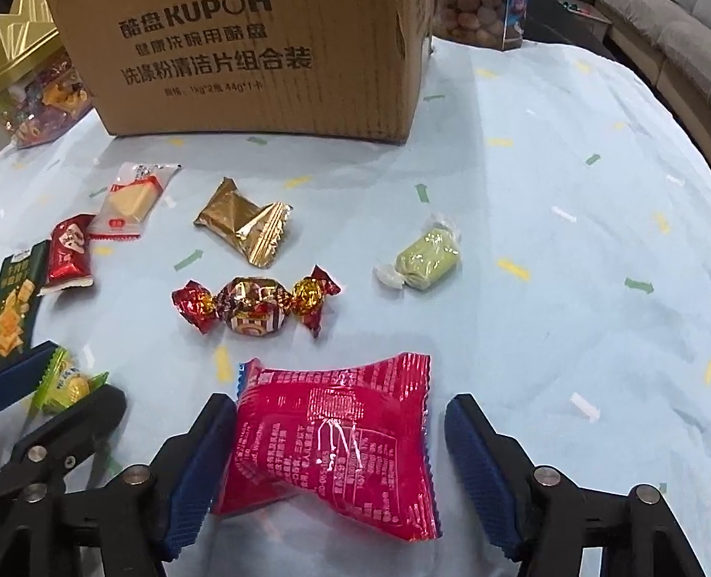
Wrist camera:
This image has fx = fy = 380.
Depth to the red foil packet at x=336, y=439, please.
About 94 millimeters from the camera.

The spot at pixel x=363, y=542 and the red foil packet at x=336, y=439: distance?
It's about 41 millimeters.

The spot at pixel x=158, y=464 and the spot at pixel x=363, y=542: which is further from the camera?
That would be the spot at pixel x=363, y=542.

Looking at this photo, what's the depth of the spot at pixel x=129, y=215?
Close to 178 millimeters.

Compute the norm of the vector from the spot at pixel x=158, y=464 to the spot at pixel x=95, y=223.
It's about 170 millimeters.

What's the distance to the spot at pixel x=182, y=499 from the camera position?
Looks like 67 millimeters.

